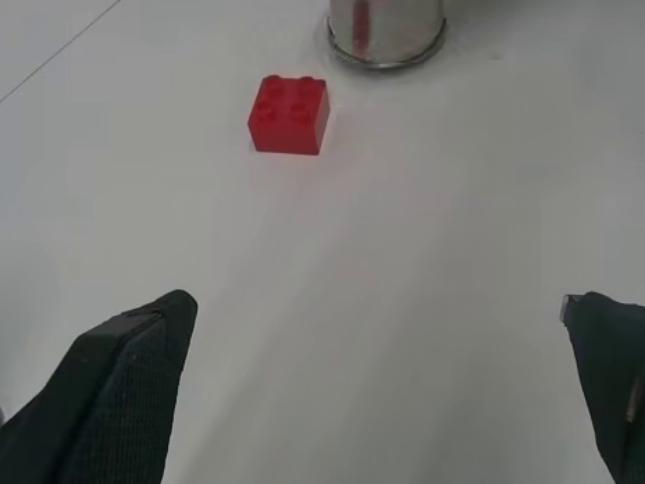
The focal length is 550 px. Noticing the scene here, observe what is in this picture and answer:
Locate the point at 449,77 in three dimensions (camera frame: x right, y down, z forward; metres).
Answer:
(0.064, -0.082, 0.276)

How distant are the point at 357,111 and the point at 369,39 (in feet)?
0.113

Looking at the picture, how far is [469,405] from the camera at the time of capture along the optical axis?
0.187m

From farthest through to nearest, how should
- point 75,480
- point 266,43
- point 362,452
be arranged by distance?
point 266,43
point 362,452
point 75,480

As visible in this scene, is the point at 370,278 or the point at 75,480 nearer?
the point at 75,480

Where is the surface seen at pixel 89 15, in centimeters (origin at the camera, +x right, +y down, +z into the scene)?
(-14.7, -14.3, 35.3)

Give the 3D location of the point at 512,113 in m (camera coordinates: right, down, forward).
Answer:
(0.089, -0.060, 0.257)

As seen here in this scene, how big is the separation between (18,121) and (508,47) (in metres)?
0.267

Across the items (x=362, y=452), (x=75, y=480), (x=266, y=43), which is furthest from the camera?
(x=266, y=43)

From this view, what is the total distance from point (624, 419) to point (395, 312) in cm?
13.6

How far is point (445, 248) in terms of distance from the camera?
225mm

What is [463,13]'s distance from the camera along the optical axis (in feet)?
0.978

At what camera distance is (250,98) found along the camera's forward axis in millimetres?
289

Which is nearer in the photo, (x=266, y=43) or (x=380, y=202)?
(x=380, y=202)

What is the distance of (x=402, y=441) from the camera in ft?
0.609

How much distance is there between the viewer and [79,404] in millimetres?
64

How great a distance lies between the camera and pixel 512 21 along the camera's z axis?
0.289 meters

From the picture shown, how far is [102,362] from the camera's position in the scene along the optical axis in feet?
0.235

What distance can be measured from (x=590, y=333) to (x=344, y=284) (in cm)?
13.8

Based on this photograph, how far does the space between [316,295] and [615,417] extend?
15.0 centimetres

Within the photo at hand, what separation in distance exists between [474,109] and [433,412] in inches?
5.81

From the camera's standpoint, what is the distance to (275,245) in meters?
0.239
